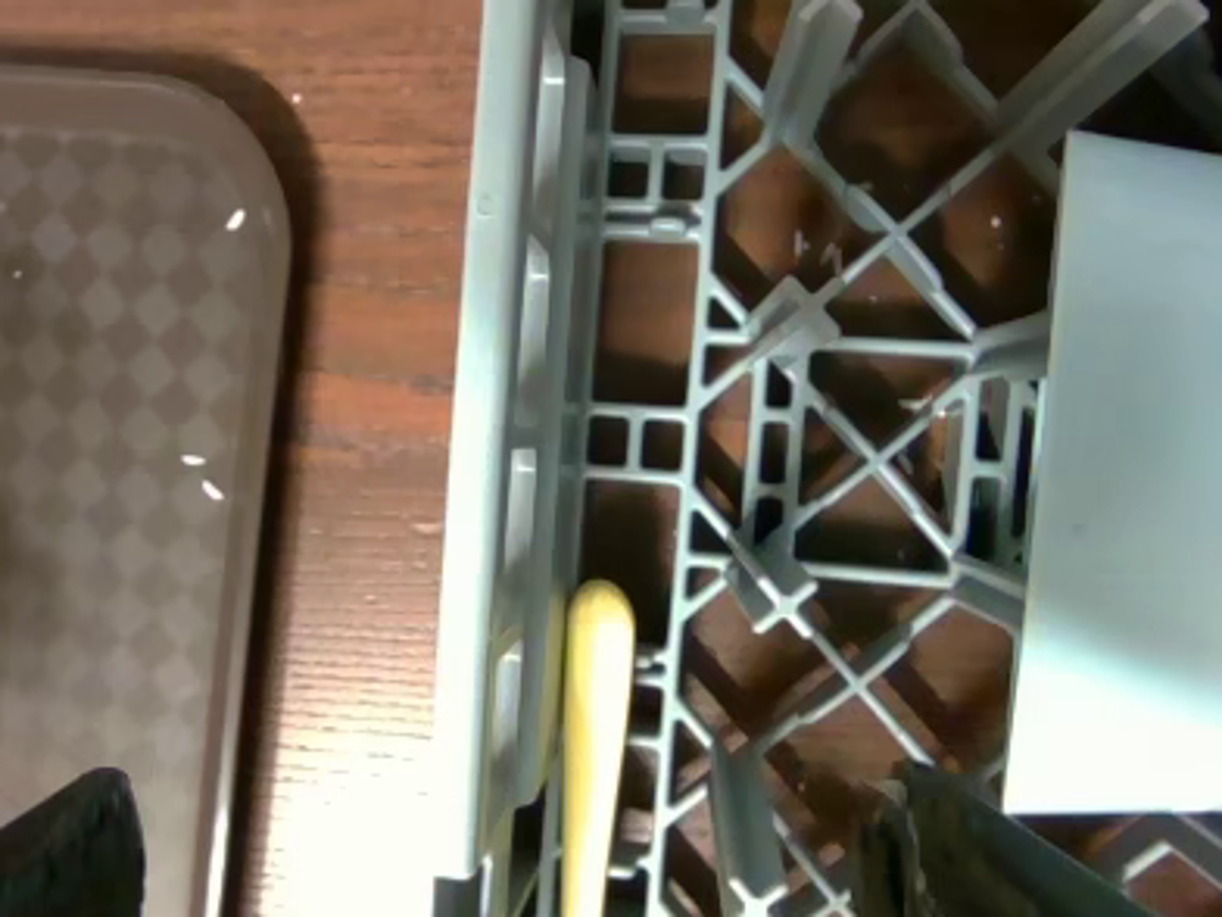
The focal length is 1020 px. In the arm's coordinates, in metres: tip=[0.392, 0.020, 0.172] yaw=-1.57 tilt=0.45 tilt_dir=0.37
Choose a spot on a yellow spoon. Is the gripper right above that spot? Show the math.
Yellow spoon: pixel (600, 609)
Going straight down, the gripper lands at: (599, 625)
Gap right in the picture ≈ 0.000 m
Gap up in the picture ≈ 0.004 m
Picture right, in the arm's axes = (cos(yaw), sin(yaw)) = (cos(-1.57), sin(-1.57)) = (0.001, -1.000)
Picture up, in the arm's axes = (-sin(yaw), cos(yaw)) = (1.000, 0.001)
Move = gap right × picture right + gap up × picture up = 0.000 × (0.001, -1.000) + 0.004 × (1.000, 0.001) = (0.004, 0.000) m
Goal = tip + move = (0.392, 0.020) + (0.004, 0.000) = (0.396, 0.020) m
Length of the move = √(0.004² + 0.000²) = 0.004 m
Lined up (within 0.02 m)? 0.004 < 0.02, so yes
